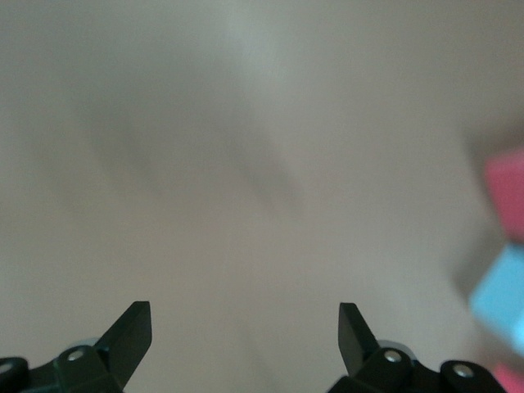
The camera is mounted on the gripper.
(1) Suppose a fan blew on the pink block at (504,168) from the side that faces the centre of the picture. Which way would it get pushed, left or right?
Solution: Right
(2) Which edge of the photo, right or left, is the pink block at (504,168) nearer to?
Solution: Right
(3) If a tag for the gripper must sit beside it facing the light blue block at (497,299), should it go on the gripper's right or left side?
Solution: Right
